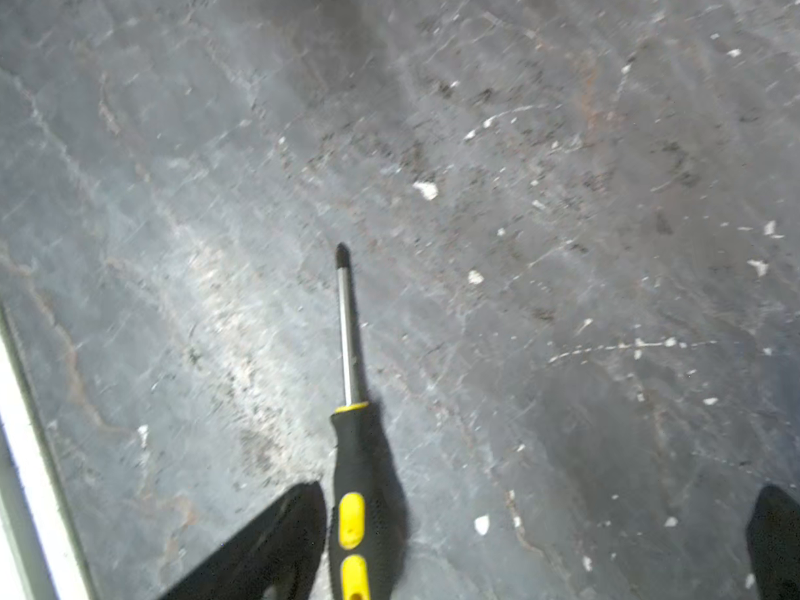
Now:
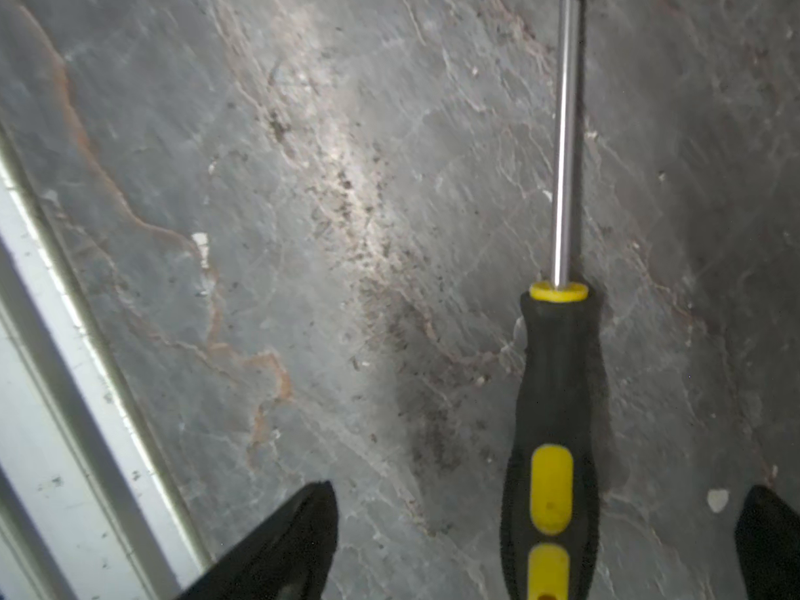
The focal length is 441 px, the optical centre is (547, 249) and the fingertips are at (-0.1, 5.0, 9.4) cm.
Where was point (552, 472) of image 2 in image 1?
[351, 510]
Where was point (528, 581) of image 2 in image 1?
[342, 587]
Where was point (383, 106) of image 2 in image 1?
[252, 334]
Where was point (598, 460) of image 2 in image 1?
[395, 511]
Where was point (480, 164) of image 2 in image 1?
[306, 352]
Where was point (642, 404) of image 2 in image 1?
[419, 470]
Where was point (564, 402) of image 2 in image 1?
[355, 465]
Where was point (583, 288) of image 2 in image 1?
[366, 402]
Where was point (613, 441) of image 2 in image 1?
[407, 500]
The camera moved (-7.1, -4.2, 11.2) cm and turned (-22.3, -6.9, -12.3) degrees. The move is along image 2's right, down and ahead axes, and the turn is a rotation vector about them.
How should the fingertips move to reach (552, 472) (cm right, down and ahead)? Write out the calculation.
In image 1: (351, 510)
Lens distortion: small
With the camera's turn undone = (351, 510) rotated by (22.3, 6.9, 12.3) degrees = (404, 275)
Disparity in y = 275 - 472 = -197 px
Pixels from centre = 275 - 249 = 26 px
Depth = (focal length * move down - pixels from centre * move ahead) / disparity = (441 * (-4.2) - 26 * 11.2) / (-197) = (-1852.2 - 291.2) / (-197) = -2143.4 / (-197) = 10.9 cm
Right of the camera ≈ 0.1 cm
Down from the camera ≈ 5.2 cm
From the fingertips = (right, down, depth) - fingertips = (0.1, 5.2, 10.9) - (-0.1, 5.0, 9.4) = (0.2, 0.2, 1.5) cm
Would the fingertips close on that exact spot? maybe
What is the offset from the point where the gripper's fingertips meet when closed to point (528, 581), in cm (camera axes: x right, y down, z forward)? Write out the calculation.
In image 1: (342, 587)
Lens distortion: small
With the camera's turn undone = (342, 587) rotated by (22.3, 6.9, 12.3) degrees = (394, 327)
Disparity in y = 327 - 581 = -254 px
Pixels from centre = 327 - 249 = 78 px
Depth = (focal length * move down - pixels from centre * move ahead) / disparity = (441 * (-4.2) - 78 * 11.2) / (-254) = (-1852.2 - 873.6) / (-254) = -2725.8 / (-254) = 10.7 cm
Right of the camera ≈ -0.4 cm
Down from the camera ≈ 7.6 cm
From the fingertips = (right, down, depth) - fingertips = (-0.4, 7.6, 10.7) - (-0.1, 5.0, 9.4) = (-0.3, 2.6, 1.3) cm
Would the fingertips close on that exact spot? no
